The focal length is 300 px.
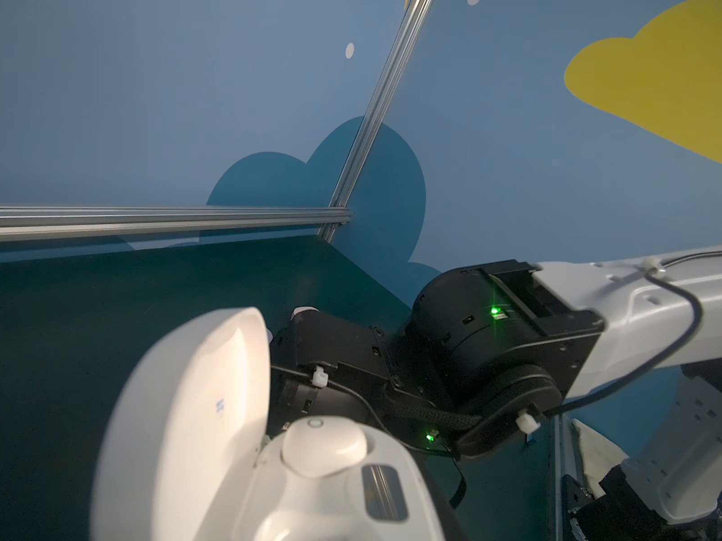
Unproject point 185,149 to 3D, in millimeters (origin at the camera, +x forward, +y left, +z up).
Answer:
(478, 284, 180)

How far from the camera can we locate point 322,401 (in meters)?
0.14

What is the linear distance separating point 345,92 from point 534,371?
70.3 cm

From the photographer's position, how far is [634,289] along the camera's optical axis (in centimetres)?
17.4

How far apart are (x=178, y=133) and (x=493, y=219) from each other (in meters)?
0.64

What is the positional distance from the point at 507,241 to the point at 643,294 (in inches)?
23.01

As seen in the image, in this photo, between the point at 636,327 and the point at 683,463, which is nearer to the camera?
the point at 636,327

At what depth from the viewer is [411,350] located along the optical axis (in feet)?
0.62

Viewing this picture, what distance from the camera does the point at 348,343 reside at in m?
0.16

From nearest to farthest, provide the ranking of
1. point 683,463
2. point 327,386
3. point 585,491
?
1. point 327,386
2. point 683,463
3. point 585,491

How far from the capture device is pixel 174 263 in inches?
19.53

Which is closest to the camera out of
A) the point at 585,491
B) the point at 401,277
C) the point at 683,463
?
the point at 683,463

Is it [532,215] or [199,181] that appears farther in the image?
[532,215]

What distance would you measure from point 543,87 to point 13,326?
0.89 metres

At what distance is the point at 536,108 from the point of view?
66.7cm

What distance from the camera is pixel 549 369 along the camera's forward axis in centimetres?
15.3

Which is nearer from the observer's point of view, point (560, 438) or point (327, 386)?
point (327, 386)

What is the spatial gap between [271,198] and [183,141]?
237 mm

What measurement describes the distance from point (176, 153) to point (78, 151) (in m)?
0.13

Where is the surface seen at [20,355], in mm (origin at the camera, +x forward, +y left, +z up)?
(269, 350, -79)

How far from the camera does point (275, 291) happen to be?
0.57 m

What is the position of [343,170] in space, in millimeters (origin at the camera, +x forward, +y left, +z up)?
(853, 55, 247)

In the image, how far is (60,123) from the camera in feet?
1.13
